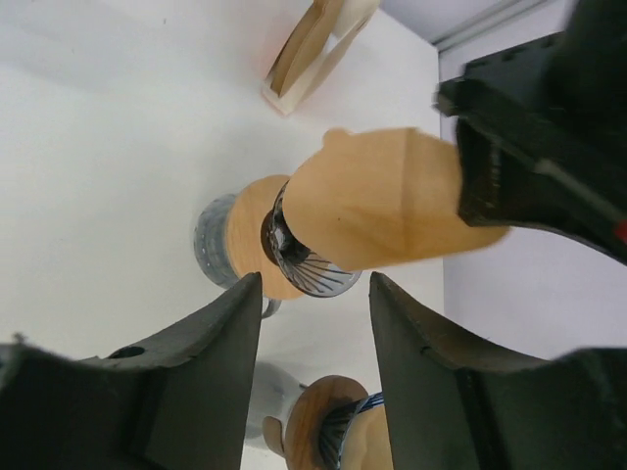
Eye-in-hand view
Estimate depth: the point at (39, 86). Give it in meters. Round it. Roughly 0.34 m
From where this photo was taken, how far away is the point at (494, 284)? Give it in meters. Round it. Roughly 0.66 m
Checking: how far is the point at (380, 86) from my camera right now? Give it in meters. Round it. Roughly 0.65 m
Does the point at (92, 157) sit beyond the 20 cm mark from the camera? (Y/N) Y
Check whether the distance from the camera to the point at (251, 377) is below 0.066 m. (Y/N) N
